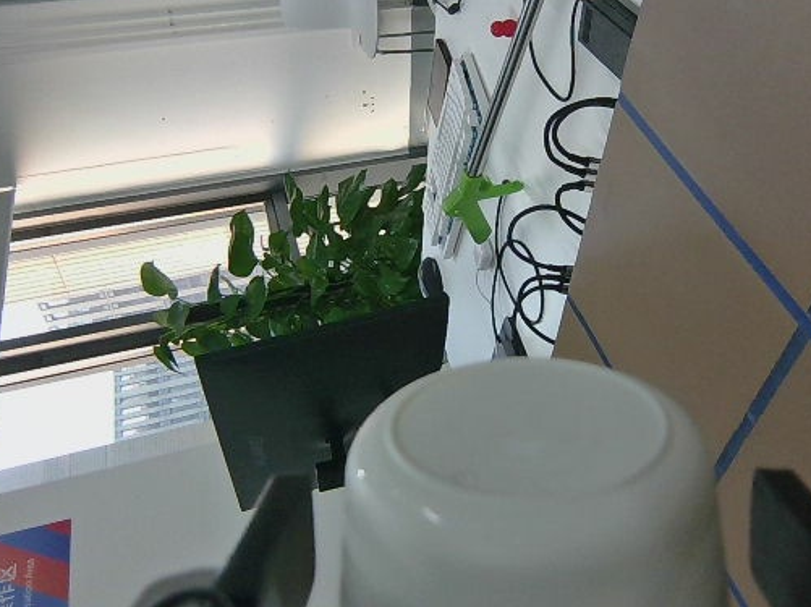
Prompt: Is the white cup left or right of the gripper, and by how much?
Response: Left: 0.5 centimetres.

Prompt: In the picture from the camera on the wrist, what's the up/down difference between the white cup and the gripper's direction line?
Response: Up: 2.3 centimetres.

